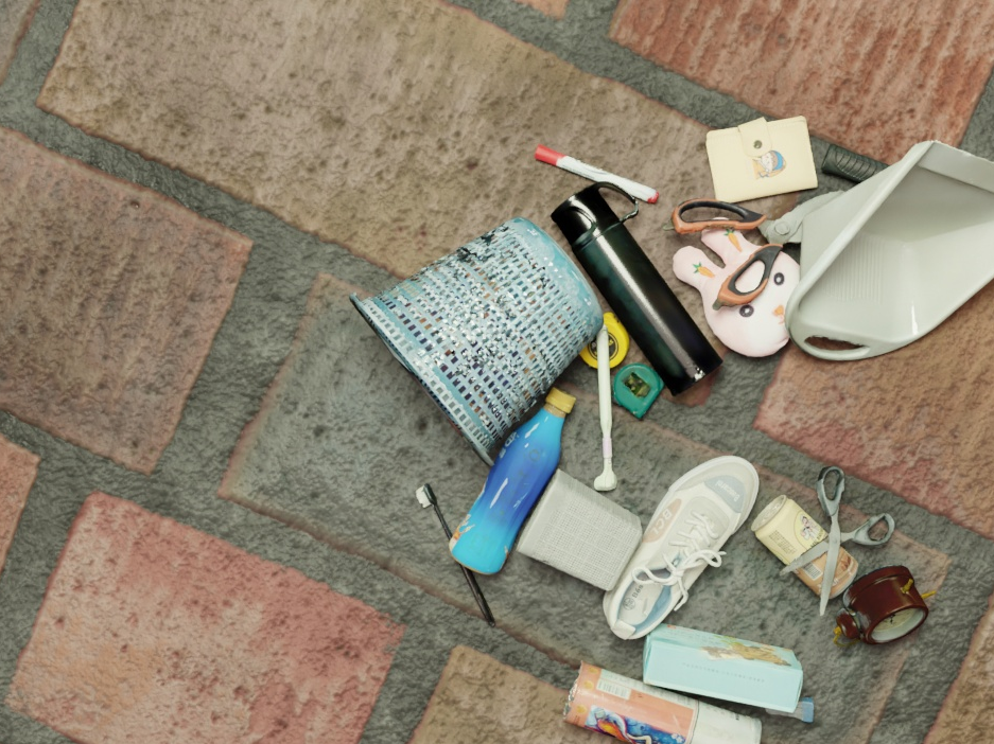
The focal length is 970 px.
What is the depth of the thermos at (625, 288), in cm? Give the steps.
Edges: (575, 193), (696, 382)
Real span across the view ≈ 24.7 cm
Span in pixels = √((696 − 575)² + (382 − 193)²) = 224 px
Distance = focal length × real span ÷ span in pixels = 970 × 24.7 ÷ 224 = 107.0 cm
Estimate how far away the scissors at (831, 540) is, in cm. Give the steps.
Edges: (894, 518), (819, 605)
Real span across the view ≈ 12.6 cm
Span in pixels = √((894 − 819)² + (605 − 518)²) = 115 px
Distance = focal length × real span ÷ span in pixels = 970 × 12.6 ÷ 115 = 106.3 cm
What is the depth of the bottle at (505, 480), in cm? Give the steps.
Edges: (567, 393), (468, 569)
Real span across the view ≈ 22.5 cm
Span in pixels = √((567 − 468)² + (569 − 393)²) = 202 px
Distance = focal length × real span ÷ span in pixels = 970 × 22.5 ÷ 202 = 108.0 cm
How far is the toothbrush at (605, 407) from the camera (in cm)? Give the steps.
Edges: (605, 326), (605, 491)
Real span across the view ≈ 18.5 cm
Span in pixels = 491 − 326 = 165 px
Distance = focal length × real span ÷ span in pixels = 970 × 18.5 ÷ 165 = 108.8 cm
